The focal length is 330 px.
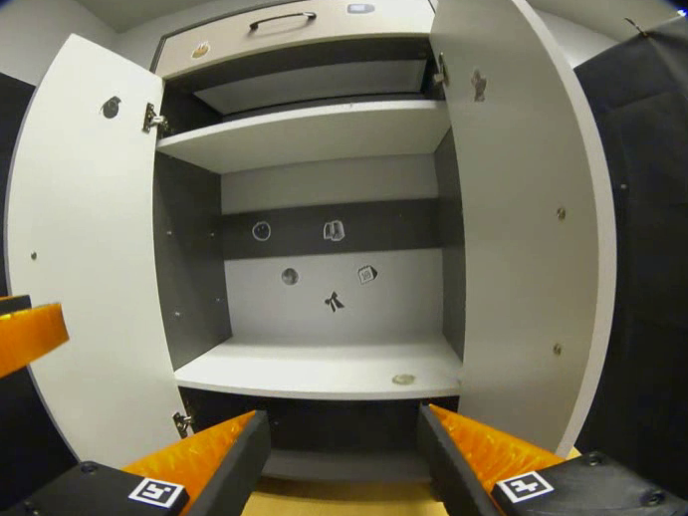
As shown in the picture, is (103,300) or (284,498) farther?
(284,498)

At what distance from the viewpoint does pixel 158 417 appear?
374 millimetres

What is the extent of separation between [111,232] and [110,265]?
53mm

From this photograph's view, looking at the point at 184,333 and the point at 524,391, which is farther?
the point at 184,333

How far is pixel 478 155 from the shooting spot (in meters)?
0.315

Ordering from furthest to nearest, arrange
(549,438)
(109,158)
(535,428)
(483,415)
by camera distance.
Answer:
(109,158) > (483,415) > (535,428) > (549,438)

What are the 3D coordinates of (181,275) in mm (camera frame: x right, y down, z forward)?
(-298, 34, 528)

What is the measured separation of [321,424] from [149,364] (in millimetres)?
375

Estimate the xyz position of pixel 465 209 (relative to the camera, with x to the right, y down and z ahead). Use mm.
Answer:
(152, -70, 373)

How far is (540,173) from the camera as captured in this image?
0.199 meters

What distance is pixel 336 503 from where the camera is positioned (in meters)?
0.438

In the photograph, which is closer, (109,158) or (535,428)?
(535,428)

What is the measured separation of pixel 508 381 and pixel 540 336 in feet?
0.260

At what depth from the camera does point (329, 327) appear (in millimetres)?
678

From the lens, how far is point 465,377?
373 millimetres

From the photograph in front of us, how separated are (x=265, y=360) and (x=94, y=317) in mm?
316

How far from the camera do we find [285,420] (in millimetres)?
590

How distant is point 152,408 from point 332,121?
57.8 cm

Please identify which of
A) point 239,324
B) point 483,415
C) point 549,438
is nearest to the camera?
point 549,438

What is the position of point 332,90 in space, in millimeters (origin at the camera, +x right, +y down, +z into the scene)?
(-24, -426, 619)

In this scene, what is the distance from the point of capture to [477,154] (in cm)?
31.8

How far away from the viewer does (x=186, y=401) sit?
45.8 cm
